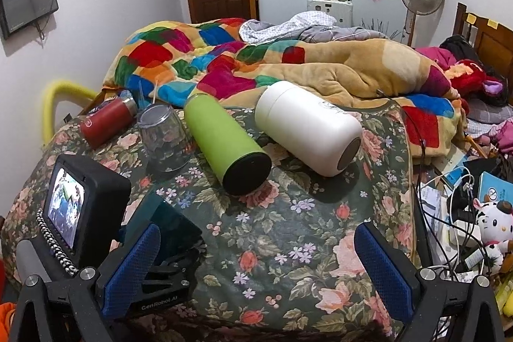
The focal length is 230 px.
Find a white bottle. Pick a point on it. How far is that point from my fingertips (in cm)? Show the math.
Where the fingertips would meet: pixel (256, 223), depth ≈ 12.9 cm
White bottle: pixel (309, 126), depth ≈ 25.4 cm
Ahead = object depth − fingertip depth = 25.4 − 12.9 = 12.5 cm
Right of the fingertips ≈ 6.0 cm
Down from the fingertips ≈ -7.4 cm
Distance = √(ahead² + right² + down²) = √(12.5² + 6.0² + (-7.4)²) = 15.7 cm
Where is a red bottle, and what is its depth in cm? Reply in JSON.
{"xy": [117, 115], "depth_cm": 38.3}
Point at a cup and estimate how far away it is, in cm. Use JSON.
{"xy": [165, 137], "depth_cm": 28.9}
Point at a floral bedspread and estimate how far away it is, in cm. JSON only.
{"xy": [285, 303], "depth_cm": 19.2}
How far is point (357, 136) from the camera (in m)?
0.24
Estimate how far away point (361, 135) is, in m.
0.24
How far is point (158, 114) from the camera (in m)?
0.28
